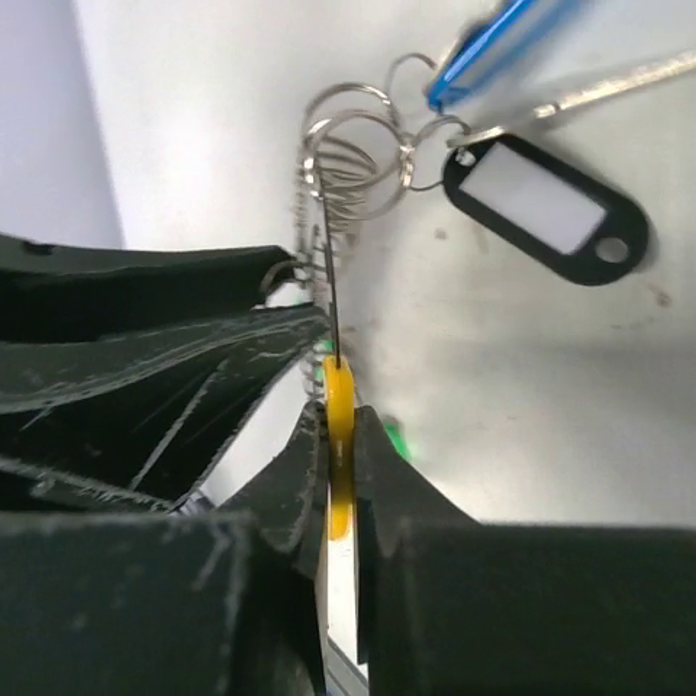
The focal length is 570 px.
Query: Plotting raw top-origin pixel (x, y) centers on a standard y-up chart, which point sits nearer the chart's top, the black tag @ x=569, y=221 or the blue-tagged key @ x=495, y=44?
(A) the black tag (B) the blue-tagged key
Result: A
Query: If a gradient fades the image to black at its top edge, which of the blue-tagged key @ x=495, y=44 or the black tag @ x=569, y=221 would be dimmed more?
(A) the black tag (B) the blue-tagged key
Result: B
